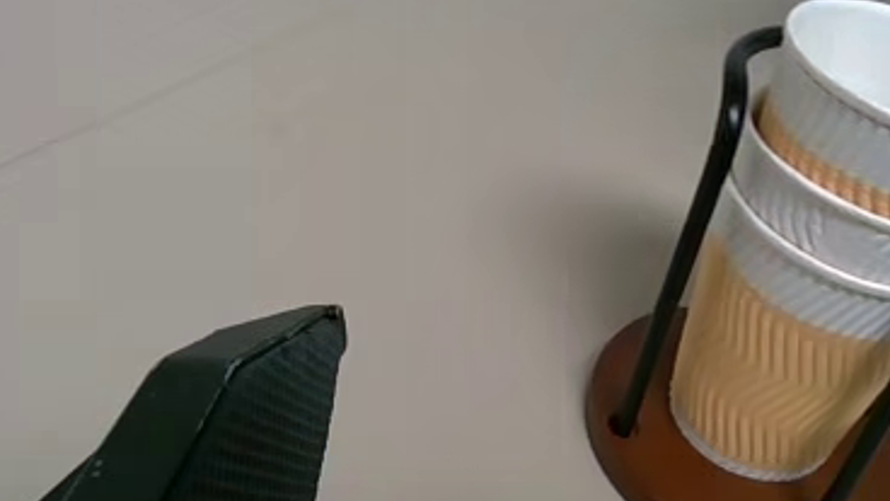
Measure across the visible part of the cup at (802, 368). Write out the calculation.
Real size ≈ 5.7 cm
Endpoints: (689, 303), (867, 406)
Size in the image = √((867 - 689)² + (406 - 303)²) = 206 px
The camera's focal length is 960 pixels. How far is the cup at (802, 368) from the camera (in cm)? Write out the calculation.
Depth = focal length · real size / size in the image = 960 · 5.7 / 206 = 26.6 cm
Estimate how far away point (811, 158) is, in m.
0.226
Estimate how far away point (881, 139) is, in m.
0.213
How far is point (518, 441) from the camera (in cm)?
29.6
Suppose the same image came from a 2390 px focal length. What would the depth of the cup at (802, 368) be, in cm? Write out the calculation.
Depth = focal length · real size / size in the image = 2390 · 5.7 / 206 = 66.1 cm
